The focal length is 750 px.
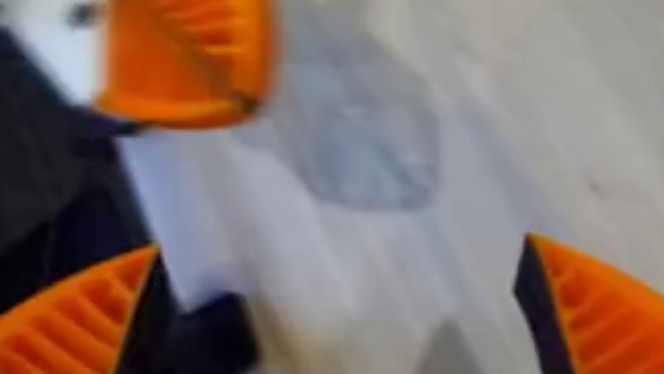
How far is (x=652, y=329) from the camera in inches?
5.07

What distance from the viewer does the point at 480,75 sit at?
0.394 metres

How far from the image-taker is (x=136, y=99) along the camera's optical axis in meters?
0.259

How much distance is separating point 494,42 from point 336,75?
0.091 meters

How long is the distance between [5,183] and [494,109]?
63.19 inches

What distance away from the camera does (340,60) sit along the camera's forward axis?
0.434m

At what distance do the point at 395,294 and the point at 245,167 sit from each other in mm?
122

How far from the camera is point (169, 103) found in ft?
0.848

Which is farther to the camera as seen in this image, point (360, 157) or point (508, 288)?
point (360, 157)

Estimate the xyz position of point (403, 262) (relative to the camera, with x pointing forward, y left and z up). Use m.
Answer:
(0.395, -0.038, -0.040)

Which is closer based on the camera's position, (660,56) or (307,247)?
(660,56)

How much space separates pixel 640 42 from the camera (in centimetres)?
36.2

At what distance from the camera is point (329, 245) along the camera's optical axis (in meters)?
0.415

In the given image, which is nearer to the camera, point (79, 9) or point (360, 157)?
point (79, 9)

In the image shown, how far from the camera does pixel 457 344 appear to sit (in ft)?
1.229

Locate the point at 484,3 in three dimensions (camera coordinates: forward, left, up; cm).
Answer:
(40.1, -8.0, 9.6)

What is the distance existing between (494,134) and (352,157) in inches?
3.13

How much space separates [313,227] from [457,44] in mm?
126

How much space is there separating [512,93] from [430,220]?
77 mm

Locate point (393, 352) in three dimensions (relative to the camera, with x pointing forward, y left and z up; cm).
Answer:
(38.9, -3.2, -8.7)

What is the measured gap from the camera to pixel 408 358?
1.263 feet

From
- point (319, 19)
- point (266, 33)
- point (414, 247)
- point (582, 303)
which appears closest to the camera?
point (582, 303)

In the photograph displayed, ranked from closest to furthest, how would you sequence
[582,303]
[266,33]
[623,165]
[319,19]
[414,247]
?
1. [582,303]
2. [266,33]
3. [623,165]
4. [414,247]
5. [319,19]
